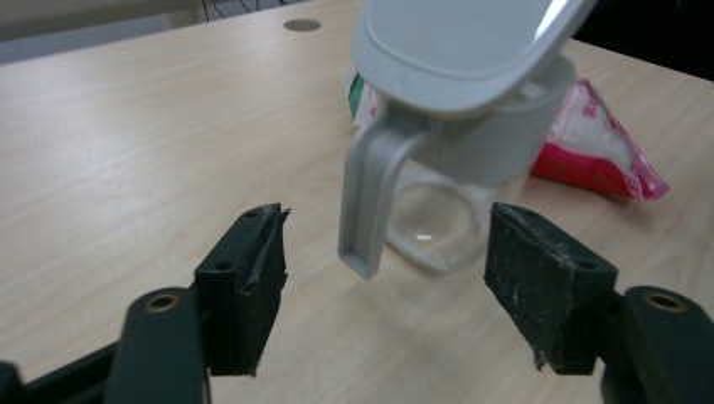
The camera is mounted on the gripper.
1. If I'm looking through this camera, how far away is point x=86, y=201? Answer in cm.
22.7 cm
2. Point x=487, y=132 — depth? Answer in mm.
134 mm
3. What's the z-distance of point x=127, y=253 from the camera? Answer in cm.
20.0 cm
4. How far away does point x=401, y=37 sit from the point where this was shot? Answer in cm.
13.3 cm
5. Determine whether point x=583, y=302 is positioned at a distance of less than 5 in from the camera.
yes
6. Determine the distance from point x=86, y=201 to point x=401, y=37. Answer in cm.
21.7 cm
